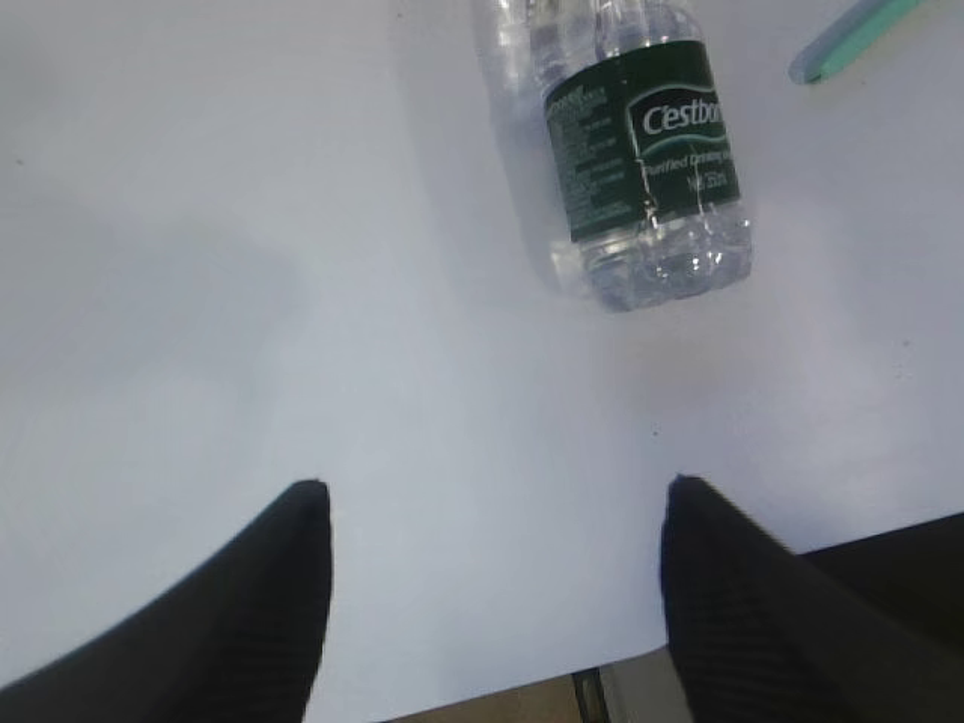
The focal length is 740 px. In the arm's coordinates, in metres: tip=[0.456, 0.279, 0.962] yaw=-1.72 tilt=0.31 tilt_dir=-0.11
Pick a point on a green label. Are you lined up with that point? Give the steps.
Green label: pixel (637, 131)
Going straight down, the gripper lands at: (496, 385)
Gap right in the image ≈ 0.045 m
Gap up in the image ≈ 0.091 m
Image right, in the arm's axes = (cos(yaw), sin(yaw)) = (cos(-1.72), sin(-1.72)) = (-0.149, -0.989)
Image up, in the arm's axes = (-sin(yaw), cos(yaw)) = (0.989, -0.149)
Move = gap right · image right + gap up · image up = 0.045 · (-0.149, -0.989) + 0.091 · (0.989, -0.149) = (0.083, -0.058) m
Target = tip + move = (0.456, 0.279) + (0.083, -0.058) = (0.539, 0.221) m
Distance to move = √(0.083² + (-0.058)²) = 0.101 m
Lined up (within 0.02 m)? 0.101 ≥ 0.02, so no
